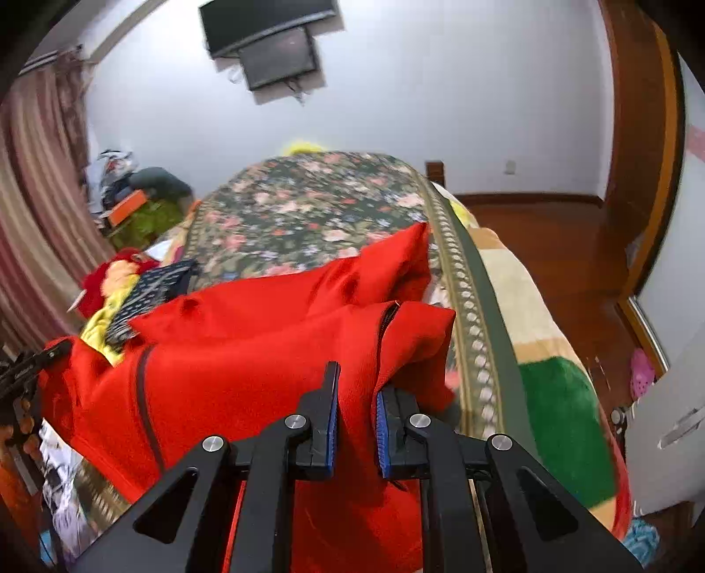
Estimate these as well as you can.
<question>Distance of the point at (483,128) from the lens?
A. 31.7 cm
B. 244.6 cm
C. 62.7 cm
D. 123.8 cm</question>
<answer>D</answer>
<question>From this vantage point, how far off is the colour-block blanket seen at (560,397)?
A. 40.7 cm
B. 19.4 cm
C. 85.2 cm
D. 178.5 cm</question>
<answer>B</answer>
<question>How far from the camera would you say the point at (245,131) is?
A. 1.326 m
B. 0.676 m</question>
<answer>A</answer>
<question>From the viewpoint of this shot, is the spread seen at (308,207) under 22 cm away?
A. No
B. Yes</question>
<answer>A</answer>
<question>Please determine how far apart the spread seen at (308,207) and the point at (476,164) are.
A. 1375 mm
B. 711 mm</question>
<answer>A</answer>
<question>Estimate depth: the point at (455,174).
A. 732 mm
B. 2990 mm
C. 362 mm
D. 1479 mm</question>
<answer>D</answer>
